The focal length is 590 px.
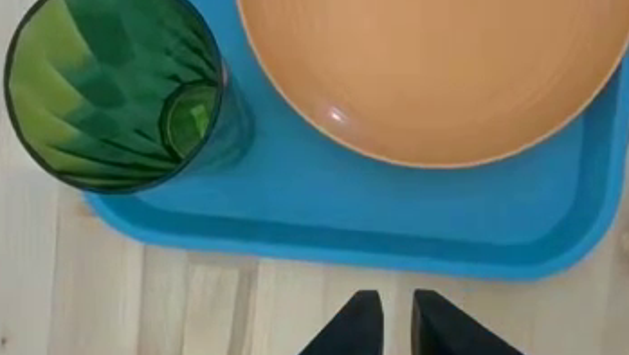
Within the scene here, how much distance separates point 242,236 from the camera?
1.292 ft

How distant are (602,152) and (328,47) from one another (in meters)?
0.19

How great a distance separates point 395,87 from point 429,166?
0.07 meters

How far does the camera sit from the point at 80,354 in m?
0.41

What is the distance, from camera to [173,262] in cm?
41.3

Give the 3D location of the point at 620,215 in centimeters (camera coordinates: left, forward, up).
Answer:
(-20.9, 38.7, -2.6)

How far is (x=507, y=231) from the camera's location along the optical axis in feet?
1.29

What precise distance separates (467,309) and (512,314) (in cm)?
3.1

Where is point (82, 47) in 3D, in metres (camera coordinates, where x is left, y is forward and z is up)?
(0.105, 0.272, 0.058)

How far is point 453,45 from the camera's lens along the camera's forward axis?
0.40 meters

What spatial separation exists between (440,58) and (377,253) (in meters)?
0.14

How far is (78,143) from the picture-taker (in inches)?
10.61

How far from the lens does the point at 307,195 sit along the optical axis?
1.335 ft

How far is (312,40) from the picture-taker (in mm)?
394

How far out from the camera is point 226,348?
405 mm

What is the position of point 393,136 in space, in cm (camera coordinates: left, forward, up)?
(-5.1, 37.7, 2.6)

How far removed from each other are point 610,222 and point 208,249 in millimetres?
263

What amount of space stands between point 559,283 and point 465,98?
14.2 centimetres
